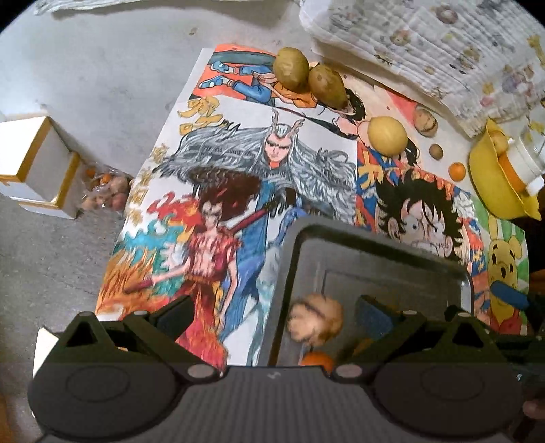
If you stretched a string from the spot at x=408, y=335 straight to the spot at x=175, y=253, how long would it be? A rough figure will do.
Approximately 21 cm

Is the spot at x=235, y=135 nearer than 60 cm to the camera or not? (Y/N)
Y

Distance of the spot at x=240, y=256 from the lens? A rough figure will do.
Approximately 25 cm

